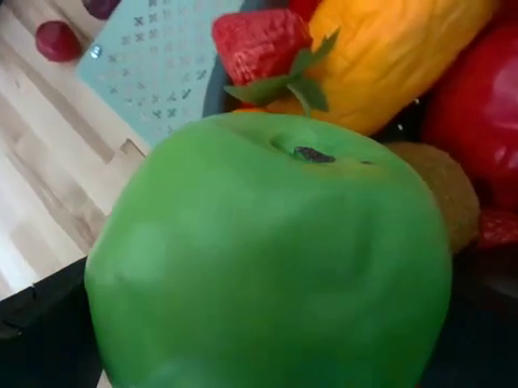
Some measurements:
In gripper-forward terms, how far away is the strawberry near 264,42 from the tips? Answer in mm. Estimated 23 mm.
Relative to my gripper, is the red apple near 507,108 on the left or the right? Right!
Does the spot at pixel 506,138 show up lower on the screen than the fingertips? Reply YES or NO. NO.
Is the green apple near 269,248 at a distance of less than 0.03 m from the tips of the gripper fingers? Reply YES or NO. NO
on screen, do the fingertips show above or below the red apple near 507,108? In the image, the fingertips are below the red apple near 507,108.
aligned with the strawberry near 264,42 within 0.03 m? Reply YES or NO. NO
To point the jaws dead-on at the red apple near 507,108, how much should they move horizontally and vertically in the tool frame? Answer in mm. Go 86 mm right and 44 mm up.
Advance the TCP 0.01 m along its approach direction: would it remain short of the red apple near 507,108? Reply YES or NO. YES
